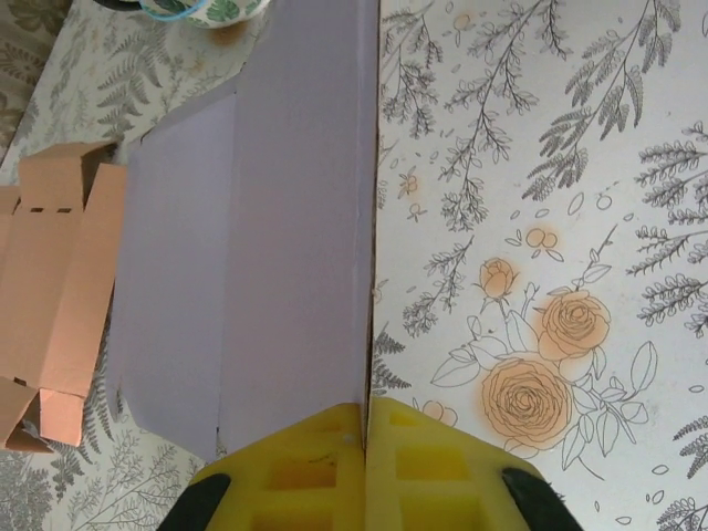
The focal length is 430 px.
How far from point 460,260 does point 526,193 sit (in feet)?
0.148

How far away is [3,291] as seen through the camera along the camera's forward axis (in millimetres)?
391

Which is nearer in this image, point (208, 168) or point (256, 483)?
point (256, 483)

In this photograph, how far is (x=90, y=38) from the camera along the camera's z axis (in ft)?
1.443

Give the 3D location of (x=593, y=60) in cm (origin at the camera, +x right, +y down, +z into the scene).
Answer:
(11.2, -9.8, 20.3)

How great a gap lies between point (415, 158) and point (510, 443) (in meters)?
0.152

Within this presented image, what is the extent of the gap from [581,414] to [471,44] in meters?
0.194

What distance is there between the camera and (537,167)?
207 millimetres

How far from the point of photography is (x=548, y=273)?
0.197 metres

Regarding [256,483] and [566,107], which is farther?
[566,107]

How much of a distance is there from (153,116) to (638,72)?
1.144 feet

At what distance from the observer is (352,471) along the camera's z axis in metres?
0.064

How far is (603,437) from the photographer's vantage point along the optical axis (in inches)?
6.98

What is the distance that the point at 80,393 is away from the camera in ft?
1.091

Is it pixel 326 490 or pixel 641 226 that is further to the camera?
pixel 641 226

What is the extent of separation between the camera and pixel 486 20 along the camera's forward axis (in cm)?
23.2

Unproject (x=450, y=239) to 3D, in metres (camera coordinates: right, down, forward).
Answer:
(0.048, -0.014, 0.222)

